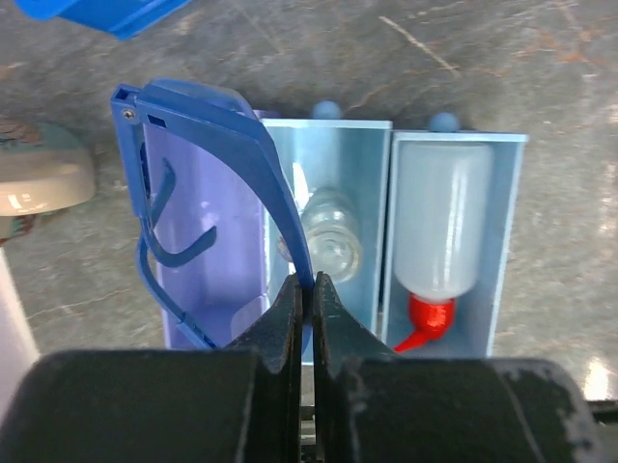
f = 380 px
Q1. i need the depth for the point at <108, 292>
Report lengths in inches. Tell me briefly.
A1. The point at <108, 292> sits 13.6 inches from the camera.

Q2. i need the depth for the point at <159, 342>
Report lengths in inches. Tell me briefly.
A2. The point at <159, 342> sits 14.1 inches from the camera.

Q3. i need the depth for the point at <422, 95>
Report lengths in inches. Tell me briefly.
A3. The point at <422, 95> sits 11.0 inches from the camera.

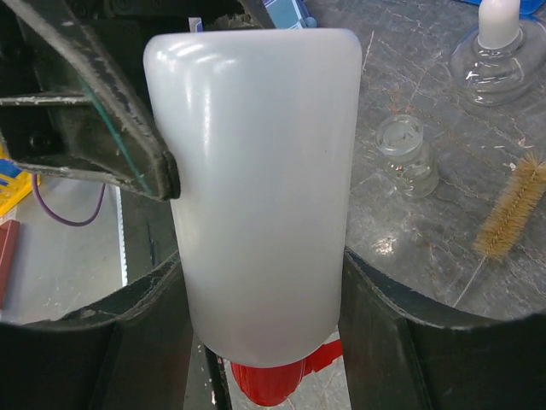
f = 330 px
Q4. i need the depth for the point at <98, 137>
Report lengths in inches. Tell me briefly.
A4. The point at <98, 137> sits 3.7 inches from the camera.

Q5. i need the depth for the point at <209, 274>
Report lengths in inches. Tell me briefly.
A5. The point at <209, 274> sits 3.9 inches from the camera.

Q6. i need the depth for the point at <496, 79>
Report lengths in inches. Tell me briefly.
A6. The point at <496, 79> sits 11.4 inches from the camera.

